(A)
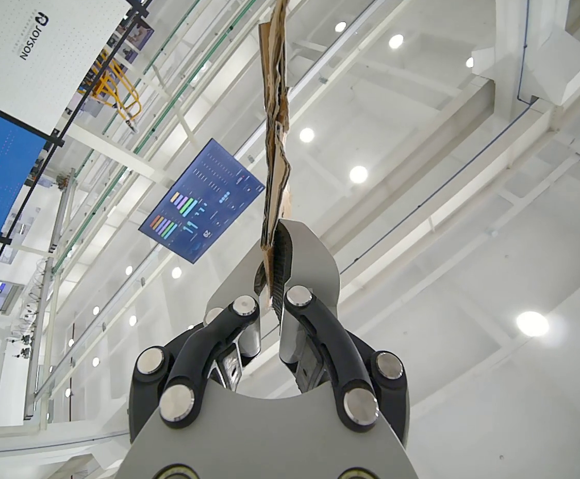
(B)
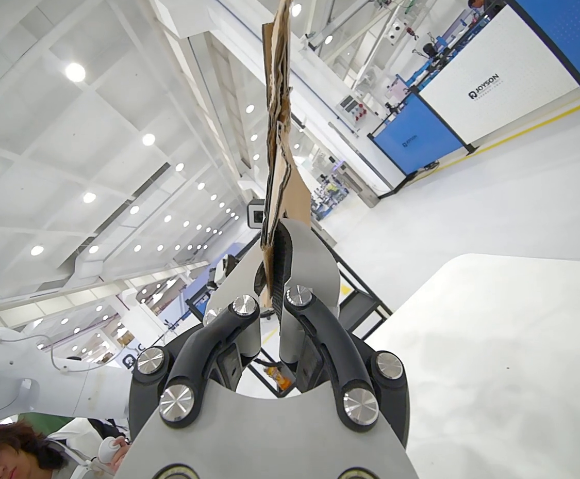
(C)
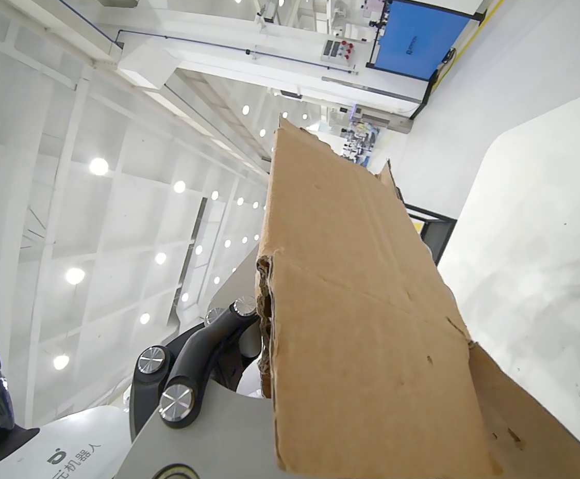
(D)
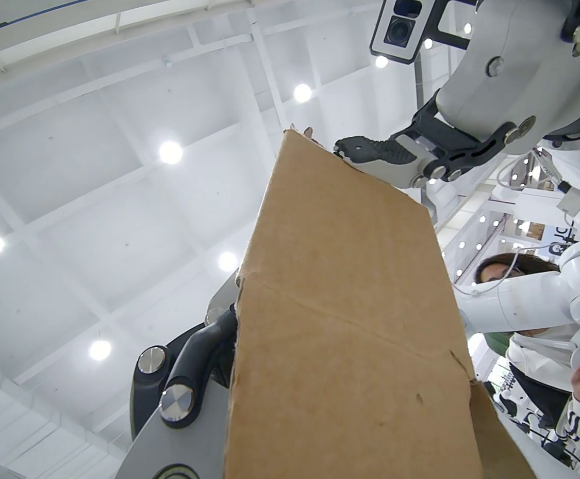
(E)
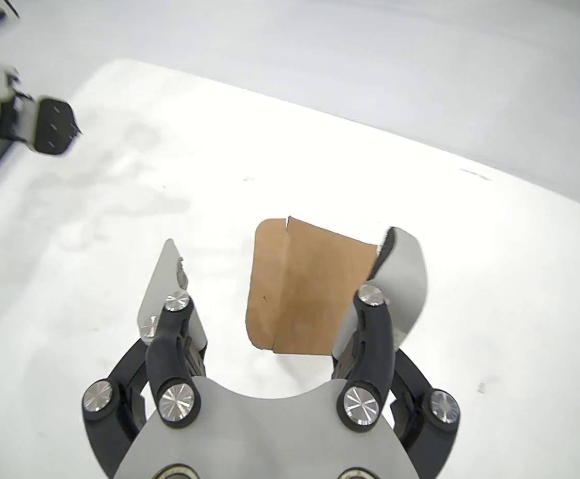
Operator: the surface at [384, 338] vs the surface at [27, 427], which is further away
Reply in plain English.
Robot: For the surface at [384, 338] versus the surface at [27, 427], the deeper object is the surface at [27, 427].
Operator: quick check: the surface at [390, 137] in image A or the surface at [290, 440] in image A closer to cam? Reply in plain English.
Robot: Between the surface at [390, 137] in image A and the surface at [290, 440] in image A, the lens is nearest to the surface at [290, 440] in image A.
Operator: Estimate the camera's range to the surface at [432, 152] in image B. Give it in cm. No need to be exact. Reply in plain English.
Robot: Relative to the camera, the surface at [432, 152] in image B sits at a depth of 358 centimeters.
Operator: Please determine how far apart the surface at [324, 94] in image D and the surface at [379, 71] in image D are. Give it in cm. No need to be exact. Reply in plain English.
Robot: The straight-line distance between the surface at [324, 94] in image D and the surface at [379, 71] in image D is 119 centimeters.
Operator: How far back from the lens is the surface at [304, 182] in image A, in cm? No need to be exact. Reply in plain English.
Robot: From the look of it, the surface at [304, 182] in image A is 413 centimeters from the camera.
